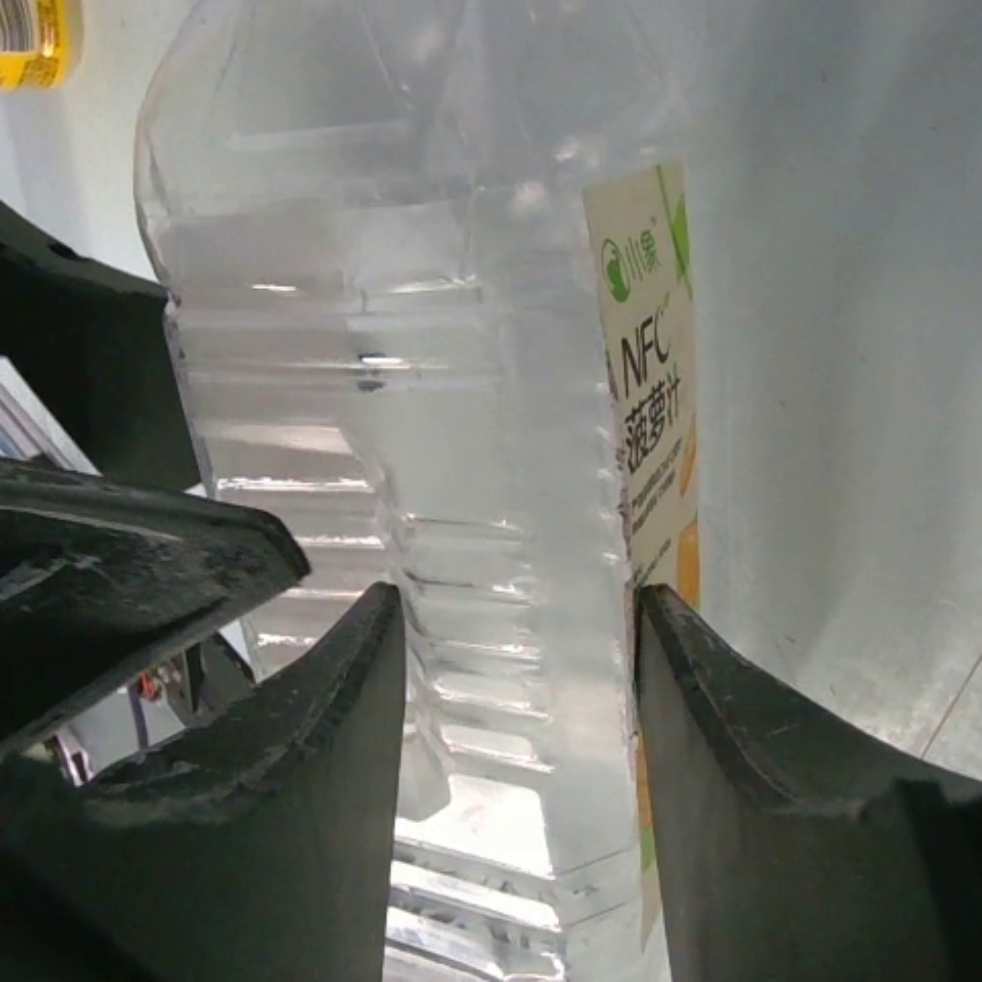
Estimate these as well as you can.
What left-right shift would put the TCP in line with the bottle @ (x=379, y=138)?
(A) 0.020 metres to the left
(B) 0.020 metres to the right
A
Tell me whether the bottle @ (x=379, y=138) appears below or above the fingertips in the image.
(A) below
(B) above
B
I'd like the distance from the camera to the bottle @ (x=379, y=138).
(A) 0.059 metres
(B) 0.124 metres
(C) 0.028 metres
B
